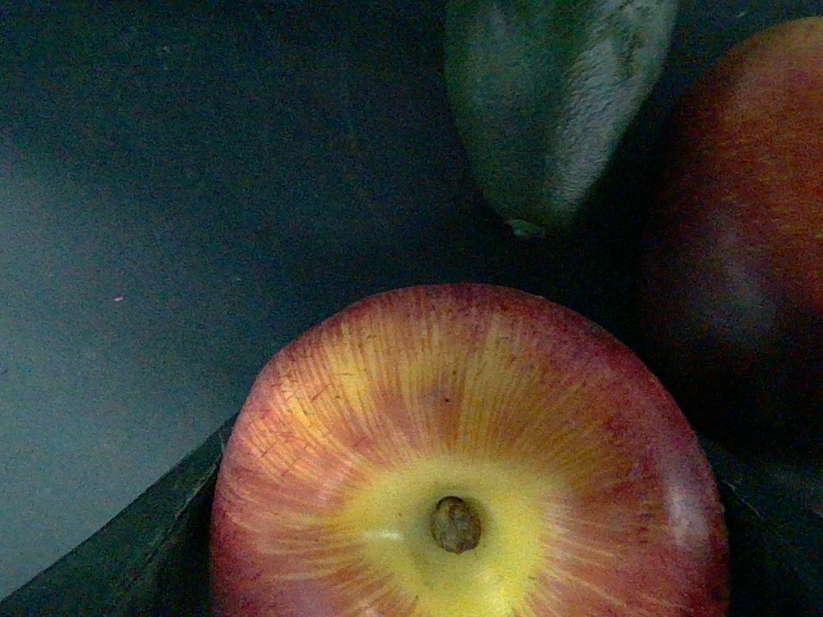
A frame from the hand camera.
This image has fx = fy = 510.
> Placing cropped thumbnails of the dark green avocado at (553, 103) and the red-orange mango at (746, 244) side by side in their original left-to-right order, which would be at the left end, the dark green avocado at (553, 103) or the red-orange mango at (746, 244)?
the dark green avocado
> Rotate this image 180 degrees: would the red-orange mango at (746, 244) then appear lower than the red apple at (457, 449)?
yes
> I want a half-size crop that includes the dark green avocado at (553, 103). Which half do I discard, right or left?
left
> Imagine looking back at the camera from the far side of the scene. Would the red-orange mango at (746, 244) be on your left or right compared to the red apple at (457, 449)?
left
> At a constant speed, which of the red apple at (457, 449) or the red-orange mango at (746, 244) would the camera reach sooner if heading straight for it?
the red apple
